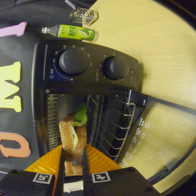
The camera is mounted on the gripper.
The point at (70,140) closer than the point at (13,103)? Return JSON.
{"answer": true}
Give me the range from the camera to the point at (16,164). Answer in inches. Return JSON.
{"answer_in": 18.1}
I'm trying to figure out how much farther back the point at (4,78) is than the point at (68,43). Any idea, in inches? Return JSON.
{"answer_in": 13.4}
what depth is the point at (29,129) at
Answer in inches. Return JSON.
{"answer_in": 20.7}
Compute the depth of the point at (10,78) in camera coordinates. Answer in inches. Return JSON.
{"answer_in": 17.9}
